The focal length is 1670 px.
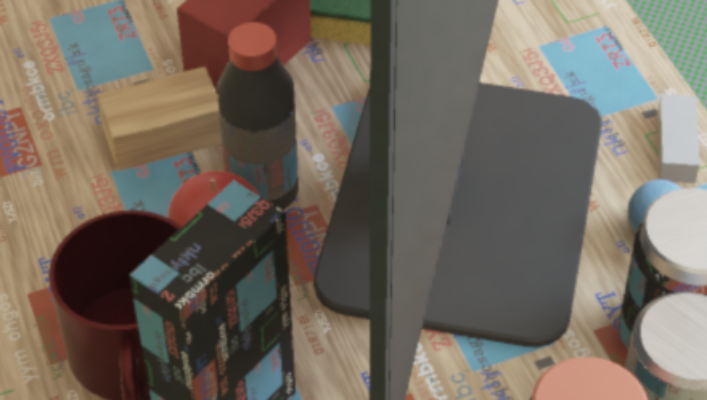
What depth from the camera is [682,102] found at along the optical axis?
1.186m

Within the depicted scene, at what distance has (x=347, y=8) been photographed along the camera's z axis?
1.233m

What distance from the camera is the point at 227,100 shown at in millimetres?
1072

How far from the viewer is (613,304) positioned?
109.7 cm

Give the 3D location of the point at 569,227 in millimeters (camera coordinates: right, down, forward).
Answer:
(145, 18, 1126)

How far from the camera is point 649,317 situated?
0.941 m

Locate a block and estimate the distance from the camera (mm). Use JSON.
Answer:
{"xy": [161, 118], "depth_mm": 1157}

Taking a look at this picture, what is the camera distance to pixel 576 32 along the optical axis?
1259mm

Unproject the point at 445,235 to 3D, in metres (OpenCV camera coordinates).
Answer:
(0.062, 0.024, 1.122)

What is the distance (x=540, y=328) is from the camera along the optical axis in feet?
3.520

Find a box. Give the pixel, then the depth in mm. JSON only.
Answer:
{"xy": [217, 330], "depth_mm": 920}

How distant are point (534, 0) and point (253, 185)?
297mm

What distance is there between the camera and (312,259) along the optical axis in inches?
44.19
